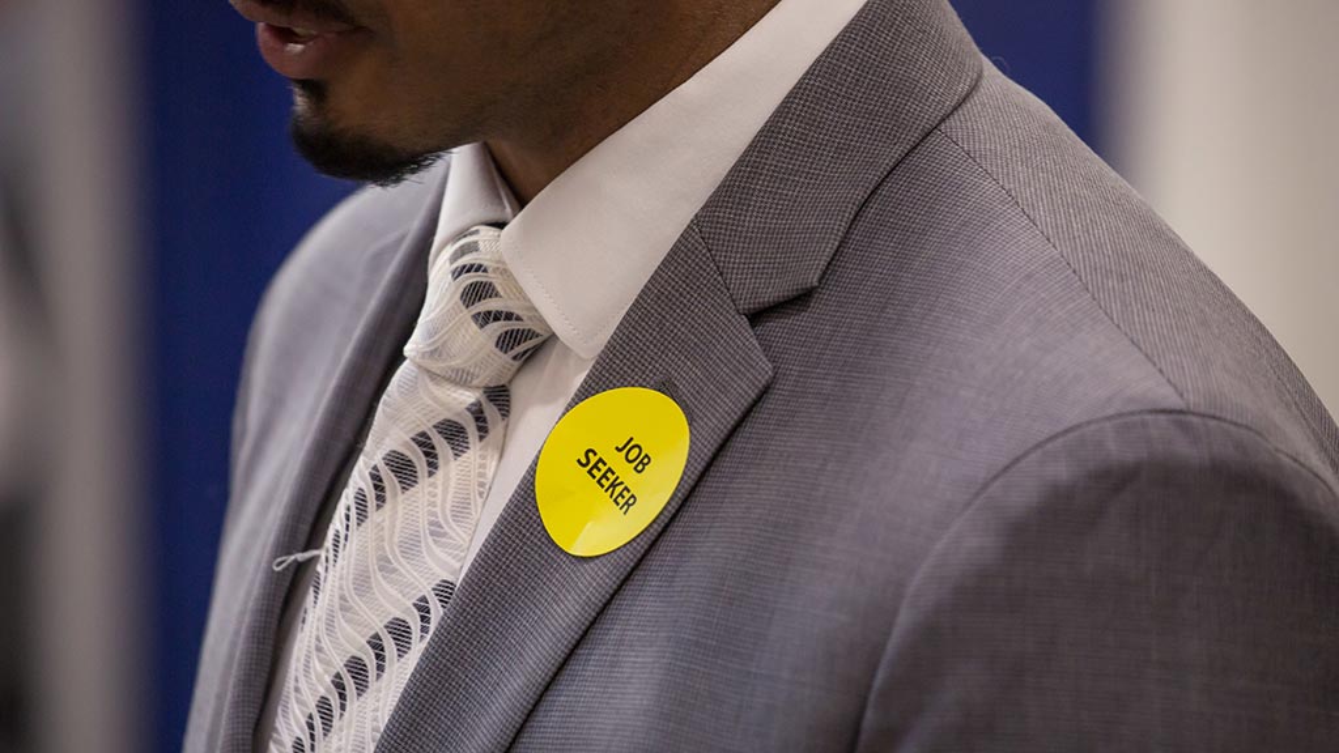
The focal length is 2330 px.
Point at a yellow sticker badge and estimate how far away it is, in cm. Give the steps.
Position in the image: (611, 469)
Edge pixels: (556, 543), (664, 394)
Apparent size = √((664 - 556)² + (543 - 394)²) = 184 px
Real size ≈ 5.9 cm
Depth = focal length · real size / apparent size = 2330 · 5.9 / 184 = 74.7 cm
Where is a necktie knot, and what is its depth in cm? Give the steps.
Position in the image: (475, 315)
Edge pixels: (472, 386), (477, 226)
Apparent size = √((477 - 472)² + (386 - 226)²) = 160 px
Real size ≈ 5.6 cm
Depth = focal length · real size / apparent size = 2330 · 5.6 / 160 = 81.5 cm
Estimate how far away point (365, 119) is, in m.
0.808
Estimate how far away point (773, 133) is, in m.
0.759
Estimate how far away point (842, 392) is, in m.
0.719
